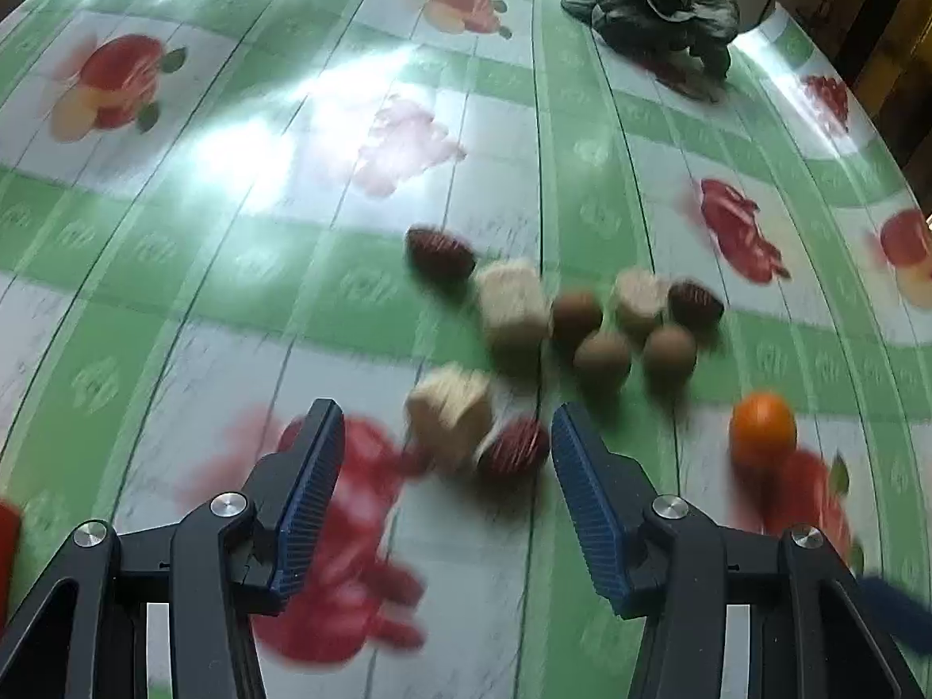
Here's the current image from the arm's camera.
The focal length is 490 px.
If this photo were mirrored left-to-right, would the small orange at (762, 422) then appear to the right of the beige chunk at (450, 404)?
no
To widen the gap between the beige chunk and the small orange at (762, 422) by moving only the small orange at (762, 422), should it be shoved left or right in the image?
right
